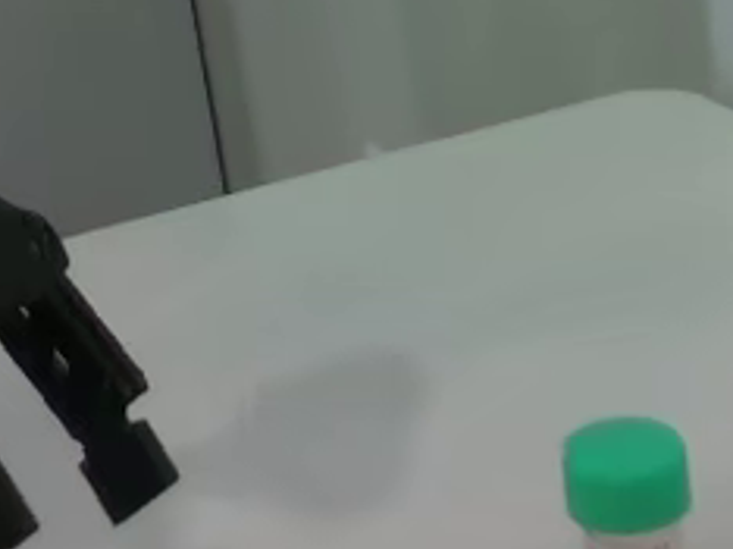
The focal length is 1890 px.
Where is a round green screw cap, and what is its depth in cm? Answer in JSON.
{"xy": [621, 465], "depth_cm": 31.4}
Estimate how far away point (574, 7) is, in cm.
129.5
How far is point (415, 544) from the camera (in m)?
0.539
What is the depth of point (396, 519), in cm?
55.3
